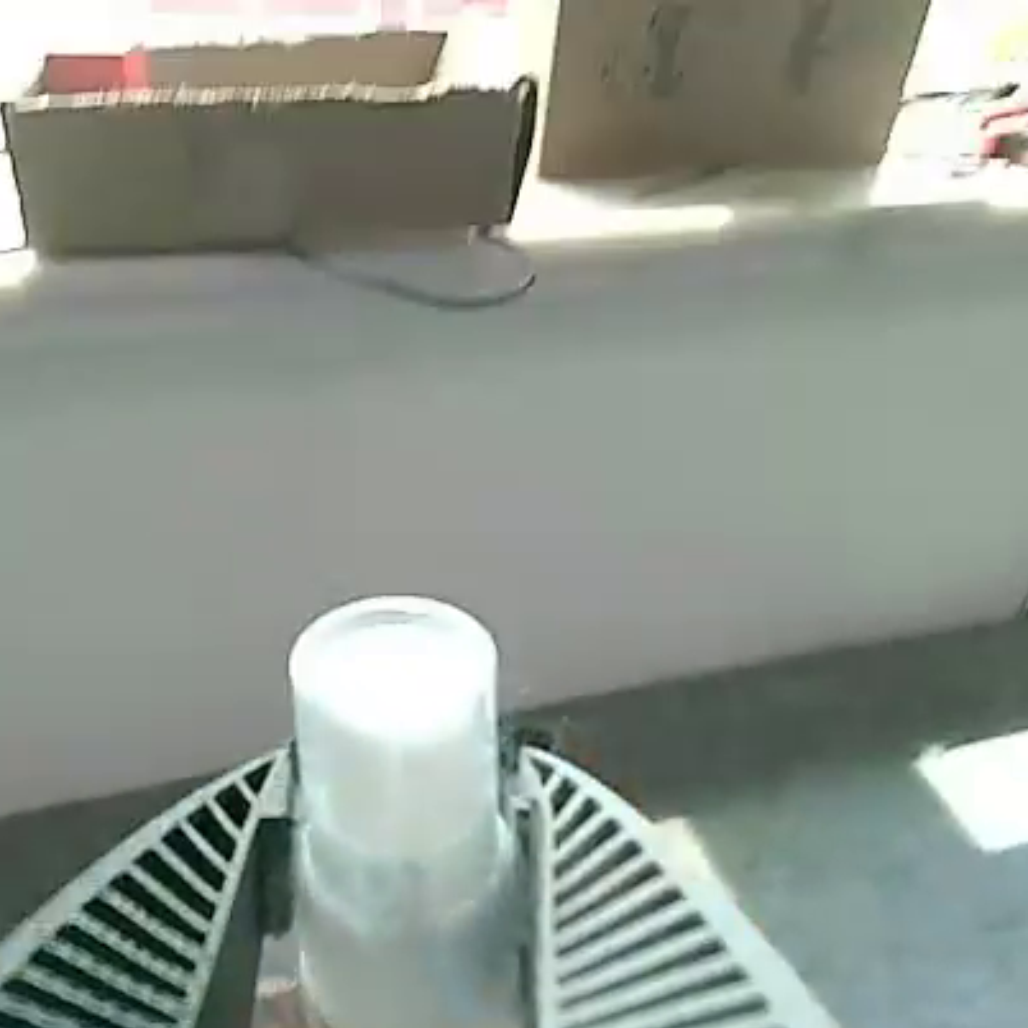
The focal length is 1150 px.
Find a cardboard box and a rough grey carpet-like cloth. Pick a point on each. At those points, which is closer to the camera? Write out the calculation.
Cardboard box: at (318, 139), depth ≈ 39.8 cm
Rough grey carpet-like cloth: at (1001, 983), depth ≈ 48.9 cm
Compare the depths: 39.8 < 48.9
Answer: cardboard box
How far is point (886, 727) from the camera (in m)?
0.633
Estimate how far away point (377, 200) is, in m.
0.416
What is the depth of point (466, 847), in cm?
11.9
